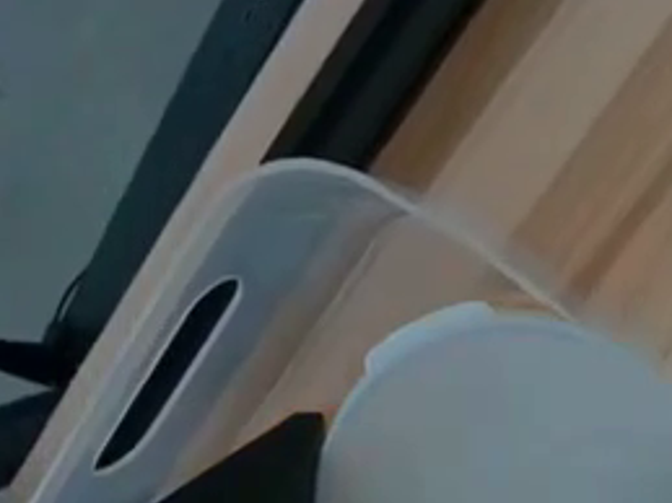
how far away is the spot at column 255, row 408 from the camera in this shot

0.8 feet.

how far away is the spot at column 27, row 307 from the camera in this shot

4.3 feet.

how far away is the spot at column 546, row 299 from the camera in this shot

0.7 feet.

how far away is the spot at column 9, row 330 from the camera in this shot

4.4 feet.

how far away is the spot at column 509, row 105 from the camera in this shot

0.7 feet.

how far away is the spot at column 3, row 224 from the camera in this shot

4.3 feet.

What's the distance to the spot at column 94, row 159 from the camera position?

4.1 feet.

Estimate the real-world distance between the spot at column 509, row 105 and the spot at column 9, row 330.

4.1 feet.

